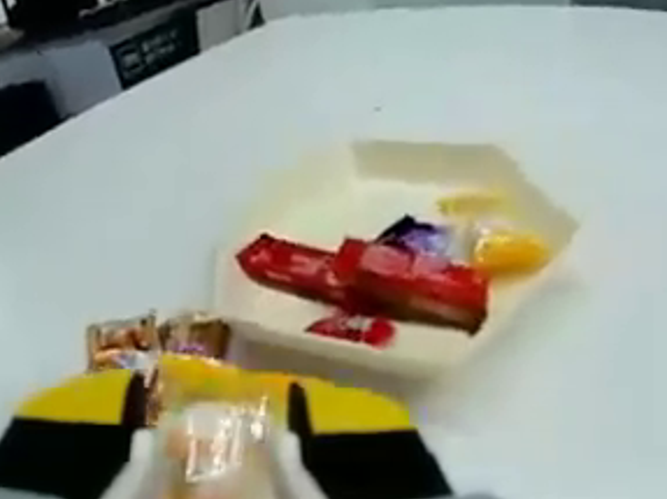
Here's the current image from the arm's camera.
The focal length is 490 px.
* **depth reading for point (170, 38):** 212 cm
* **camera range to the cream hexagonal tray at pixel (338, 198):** 36 cm
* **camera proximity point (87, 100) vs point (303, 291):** point (303, 291)
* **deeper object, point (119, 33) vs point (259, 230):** point (119, 33)
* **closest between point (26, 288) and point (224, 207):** point (26, 288)
